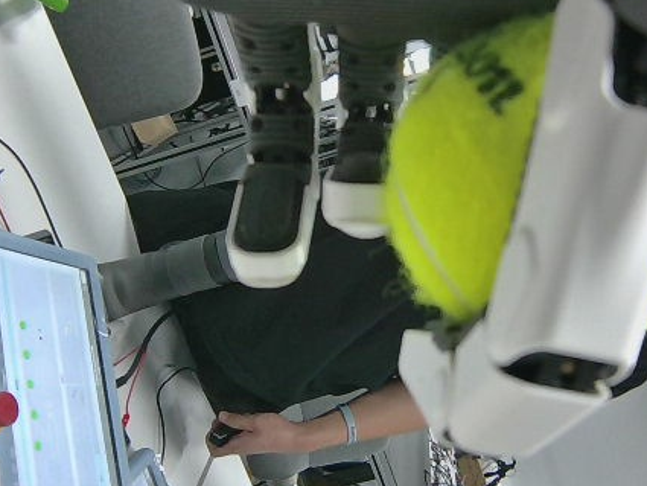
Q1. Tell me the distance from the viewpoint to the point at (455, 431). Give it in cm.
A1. Approx. 10.7 centimeters

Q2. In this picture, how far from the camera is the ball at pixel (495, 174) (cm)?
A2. Approx. 9.6 centimeters

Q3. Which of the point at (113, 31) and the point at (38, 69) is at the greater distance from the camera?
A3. The point at (113, 31)

